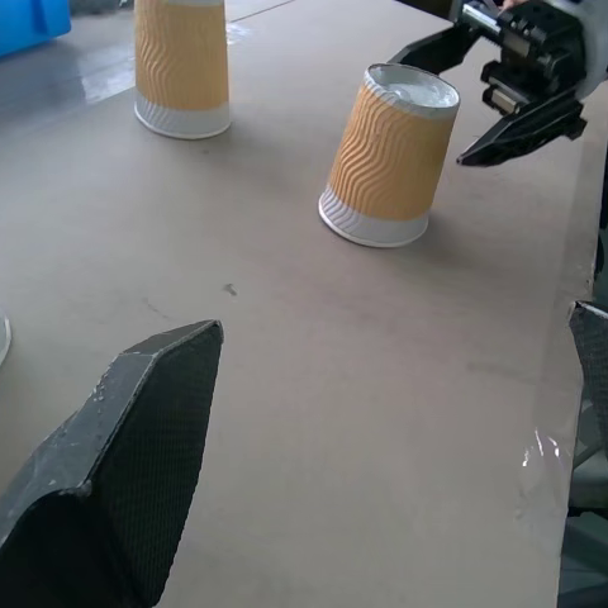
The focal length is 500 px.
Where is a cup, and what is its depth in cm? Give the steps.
Position in the image: (389, 164)
Edge pixels: (362, 243), (423, 72)
Span in pixels = sqrt((423 - 362)^2 + (243 - 72)^2) = 182 px
Physical span: about 9.9 cm
Depth = focal length * physical span / span in pixels = 500 * 9.9 / 182 = 27.2 cm
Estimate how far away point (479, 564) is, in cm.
17.8
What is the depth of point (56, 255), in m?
0.24
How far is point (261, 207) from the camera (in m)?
0.30
